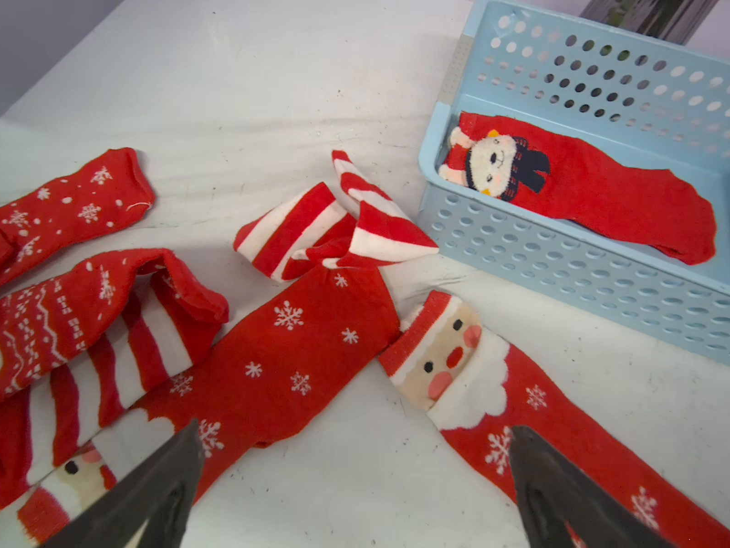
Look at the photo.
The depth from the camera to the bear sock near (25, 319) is 193 mm.
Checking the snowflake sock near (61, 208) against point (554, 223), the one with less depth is point (554, 223).
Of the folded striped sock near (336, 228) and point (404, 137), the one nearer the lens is the folded striped sock near (336, 228).
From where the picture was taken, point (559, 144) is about 281 mm away.
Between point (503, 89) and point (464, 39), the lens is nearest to point (464, 39).
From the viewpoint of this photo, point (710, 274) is 264 mm away.
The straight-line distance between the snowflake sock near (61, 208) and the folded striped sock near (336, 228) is 217 mm.
